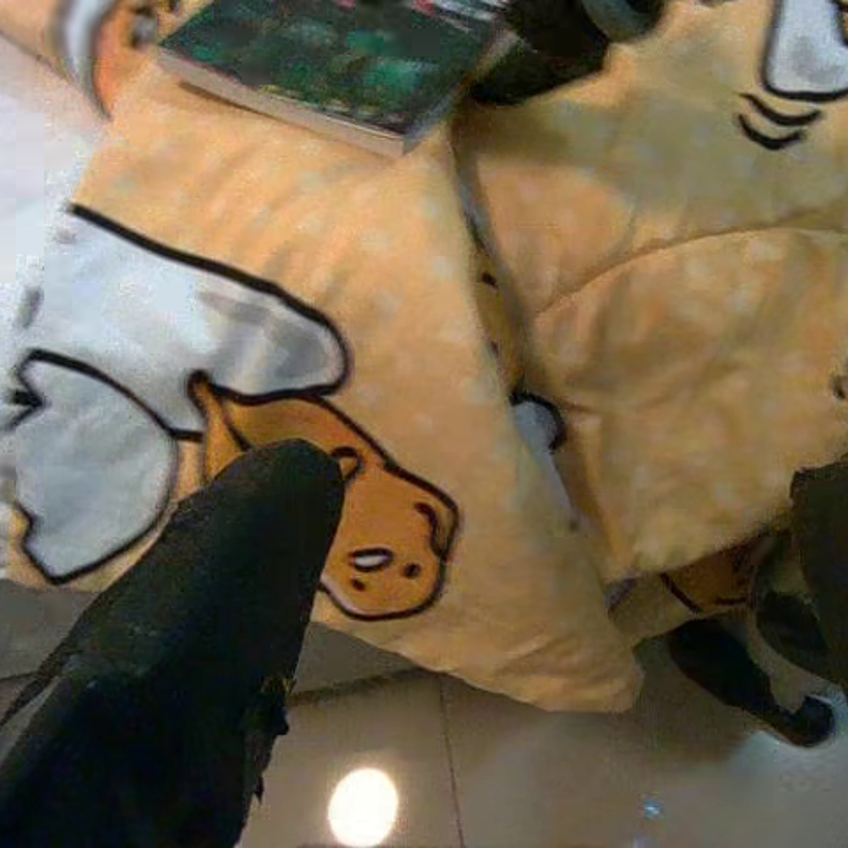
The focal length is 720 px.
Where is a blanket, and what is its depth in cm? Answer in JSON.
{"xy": [569, 334], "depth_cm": 35.7}
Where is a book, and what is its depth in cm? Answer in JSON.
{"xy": [364, 71], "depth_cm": 33.3}
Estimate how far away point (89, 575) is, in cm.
36.7
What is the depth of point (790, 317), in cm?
37.5
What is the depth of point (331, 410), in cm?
32.1
